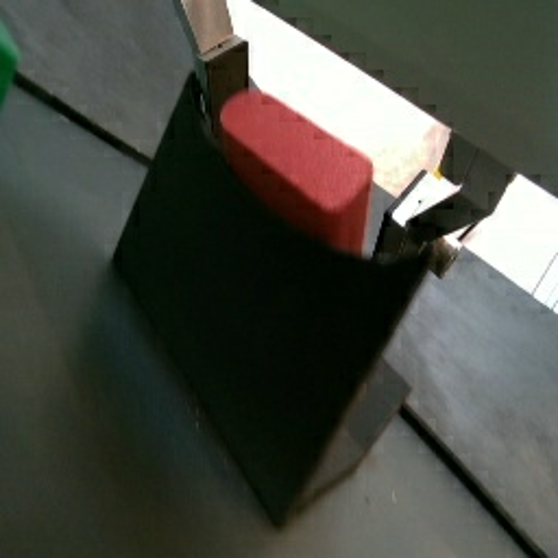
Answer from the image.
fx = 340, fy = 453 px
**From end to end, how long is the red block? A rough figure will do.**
60 mm.

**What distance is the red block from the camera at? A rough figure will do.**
109 mm.

